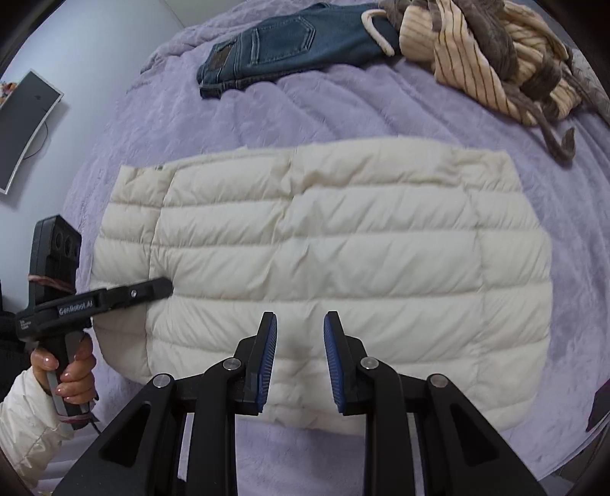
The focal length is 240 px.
Q1. What distance separates the spot at pixel (394, 116) from the camera, in mm? Answer in JSON.
A1. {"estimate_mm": 248}

Q2. What's the range from the camera to the spot at pixel (453, 89), in mm? Answer in JSON.
A2. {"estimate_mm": 238}

Q3. Depth reading at the spot at pixel (274, 436), in mm? Answer in JSON.
A3. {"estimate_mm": 184}

Q4. Please tell me whether the spot at pixel (256, 96) or the spot at pixel (196, 97) is farther from the camera. Answer in JSON.
A4. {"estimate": "spot at pixel (196, 97)"}

Q5. How far apart are the spot at pixel (201, 183) and the spot at pixel (394, 116) in real space, point to point, in mm? Answer in JSON.
A5. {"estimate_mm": 250}

Q6. For the log: distance between the spot at pixel (406, 276) and the spot at pixel (196, 97), in mm? Answer in JSON.
A6. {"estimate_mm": 516}

Q7. Hey, which is nearer the camera, the spot at pixel (201, 183) or the spot at pixel (406, 276)? Answer in JSON.
A7. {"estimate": "spot at pixel (406, 276)"}

Q8. What's the spatial distance between the spot at pixel (453, 89) and the spot at pixel (256, 96), in mm? Answer in JSON.
A8. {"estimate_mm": 330}

